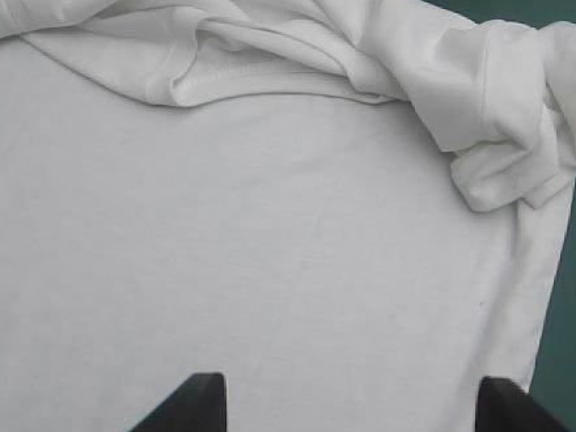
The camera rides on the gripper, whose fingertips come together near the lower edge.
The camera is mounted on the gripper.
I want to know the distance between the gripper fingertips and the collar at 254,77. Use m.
0.396
